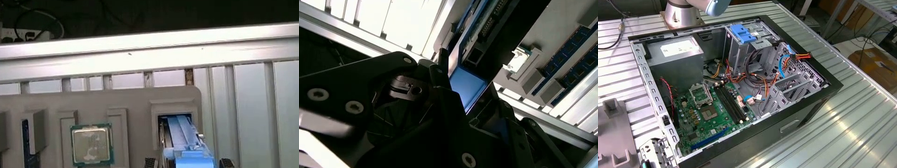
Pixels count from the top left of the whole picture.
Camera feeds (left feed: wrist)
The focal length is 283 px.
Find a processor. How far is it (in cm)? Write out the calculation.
Location: (93, 144)
Edges: (90, 125), (93, 165)
Apparent span = √((93 − 90)² + (165 − 125)²) = 40 px
Physical span ≈ 3.6 cm
Depth = focal length × physical span ÷ apparent span = 283 × 3.6 ÷ 40 = 25.5 cm
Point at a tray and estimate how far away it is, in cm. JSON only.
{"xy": [45, 104], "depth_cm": 26.1}
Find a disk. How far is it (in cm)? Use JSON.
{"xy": [185, 142], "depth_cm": 15.7}
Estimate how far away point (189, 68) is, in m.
0.28
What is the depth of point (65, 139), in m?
0.25
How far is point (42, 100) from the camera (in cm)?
26.2
